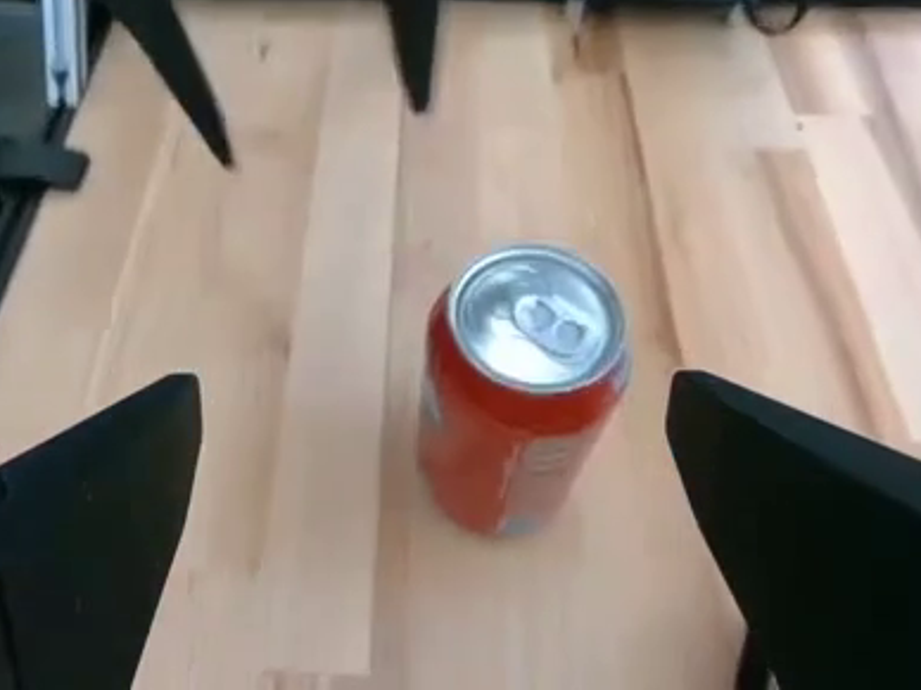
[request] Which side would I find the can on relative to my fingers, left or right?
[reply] right
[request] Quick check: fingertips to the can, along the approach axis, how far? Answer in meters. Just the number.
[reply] 0.106
